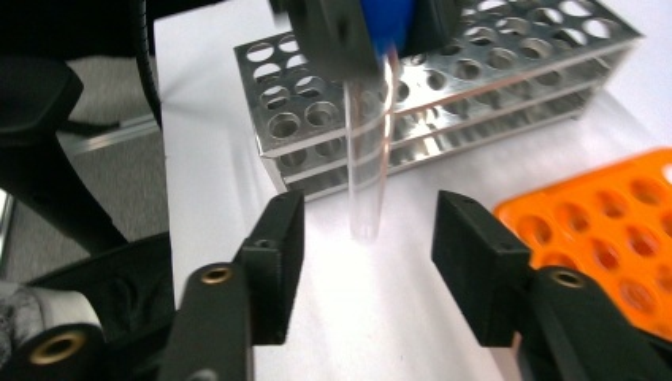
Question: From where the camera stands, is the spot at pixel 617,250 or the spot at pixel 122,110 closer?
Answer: The spot at pixel 617,250.

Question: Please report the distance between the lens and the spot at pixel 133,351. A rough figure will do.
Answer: 6 cm.

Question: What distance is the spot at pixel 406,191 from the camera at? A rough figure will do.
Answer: 26 cm.

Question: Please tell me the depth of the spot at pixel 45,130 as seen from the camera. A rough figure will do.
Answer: 28 cm.

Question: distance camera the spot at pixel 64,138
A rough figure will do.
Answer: 123 cm.

